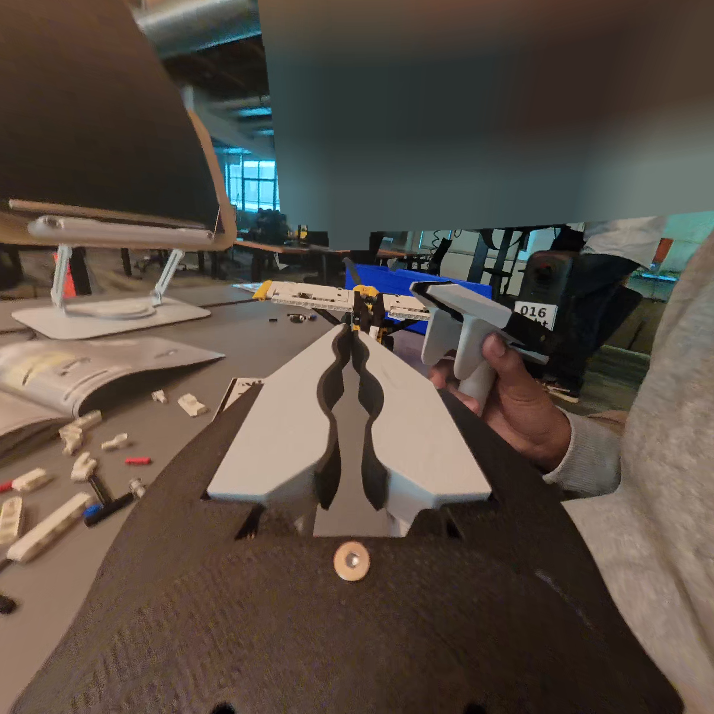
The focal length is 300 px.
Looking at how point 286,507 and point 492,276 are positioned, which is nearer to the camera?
point 286,507

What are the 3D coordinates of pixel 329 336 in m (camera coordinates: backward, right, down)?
(-0.121, -0.011, -0.008)

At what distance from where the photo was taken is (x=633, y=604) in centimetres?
14.5

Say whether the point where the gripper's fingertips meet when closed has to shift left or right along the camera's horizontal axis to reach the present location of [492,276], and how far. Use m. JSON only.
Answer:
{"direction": "right", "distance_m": 0.930}

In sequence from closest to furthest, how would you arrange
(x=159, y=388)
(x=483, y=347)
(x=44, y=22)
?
(x=483, y=347)
(x=159, y=388)
(x=44, y=22)

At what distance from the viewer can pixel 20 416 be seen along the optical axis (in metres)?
0.22

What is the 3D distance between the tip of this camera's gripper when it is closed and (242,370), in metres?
0.26

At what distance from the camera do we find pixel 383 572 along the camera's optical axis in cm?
4.9

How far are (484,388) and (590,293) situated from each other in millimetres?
2021

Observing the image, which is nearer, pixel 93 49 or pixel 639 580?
pixel 639 580

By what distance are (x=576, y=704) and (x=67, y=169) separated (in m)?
0.55

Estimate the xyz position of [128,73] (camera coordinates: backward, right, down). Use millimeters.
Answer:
(-435, -331, -412)

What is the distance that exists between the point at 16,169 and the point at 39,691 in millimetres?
484

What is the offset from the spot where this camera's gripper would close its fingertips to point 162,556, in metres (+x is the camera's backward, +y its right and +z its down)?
(0.099, -0.035, 0.050)

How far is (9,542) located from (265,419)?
0.18 metres

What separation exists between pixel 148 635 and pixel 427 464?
0.06 m

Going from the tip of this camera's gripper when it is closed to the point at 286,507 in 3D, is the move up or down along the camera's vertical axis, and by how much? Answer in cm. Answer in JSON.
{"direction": "down", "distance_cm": 4.7}

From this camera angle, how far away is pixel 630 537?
17.3 cm

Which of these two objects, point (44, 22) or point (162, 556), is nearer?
point (162, 556)

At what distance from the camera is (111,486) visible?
196 millimetres

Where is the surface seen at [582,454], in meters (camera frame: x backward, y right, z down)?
(-0.249, 0.187, 0.081)

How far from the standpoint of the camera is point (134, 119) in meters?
0.42

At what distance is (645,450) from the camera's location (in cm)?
18.6

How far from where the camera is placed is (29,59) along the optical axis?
343mm

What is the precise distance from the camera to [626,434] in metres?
0.21

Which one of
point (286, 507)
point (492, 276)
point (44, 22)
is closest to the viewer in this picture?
point (286, 507)

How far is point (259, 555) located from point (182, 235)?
51.3cm
